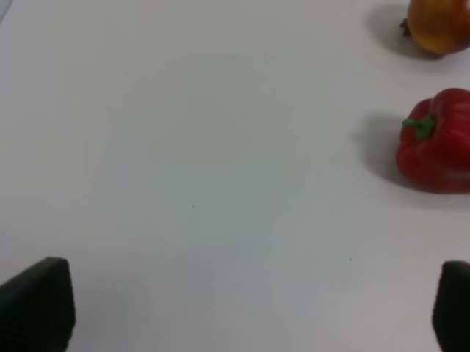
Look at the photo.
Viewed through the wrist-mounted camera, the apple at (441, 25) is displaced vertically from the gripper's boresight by 4.7 centimeters up.
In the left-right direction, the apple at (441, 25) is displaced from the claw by 16.4 centimeters right.
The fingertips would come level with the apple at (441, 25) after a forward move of 28.5 centimeters.
